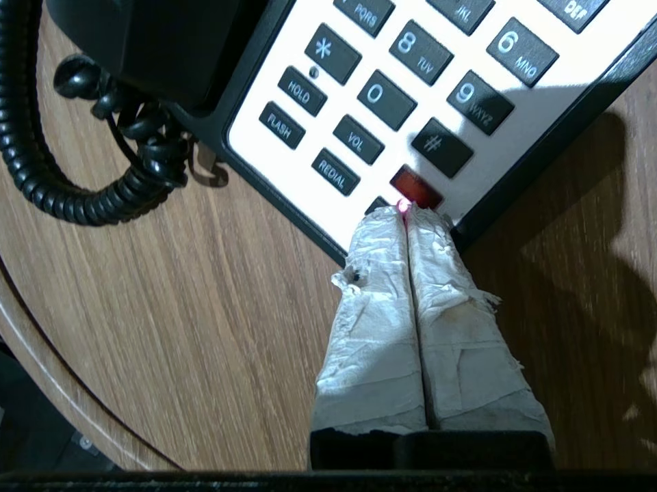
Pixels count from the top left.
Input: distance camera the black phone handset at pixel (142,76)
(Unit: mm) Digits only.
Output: 123
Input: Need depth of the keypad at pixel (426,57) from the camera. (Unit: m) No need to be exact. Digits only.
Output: 0.11
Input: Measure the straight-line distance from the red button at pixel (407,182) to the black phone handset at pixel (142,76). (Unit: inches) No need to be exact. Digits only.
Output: 3
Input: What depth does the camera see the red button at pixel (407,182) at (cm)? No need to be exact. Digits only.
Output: 13
